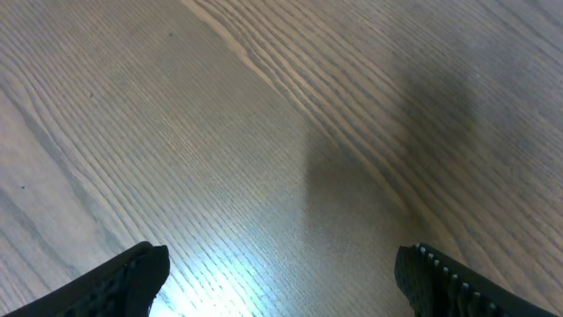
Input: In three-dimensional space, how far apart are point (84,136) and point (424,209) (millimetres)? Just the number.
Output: 313
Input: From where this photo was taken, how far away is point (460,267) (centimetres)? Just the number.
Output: 7.4
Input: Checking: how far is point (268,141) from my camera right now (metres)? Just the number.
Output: 0.254
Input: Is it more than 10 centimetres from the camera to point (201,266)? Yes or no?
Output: Yes
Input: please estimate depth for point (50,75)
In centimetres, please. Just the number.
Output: 28.4
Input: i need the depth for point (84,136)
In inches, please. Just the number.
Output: 10.6
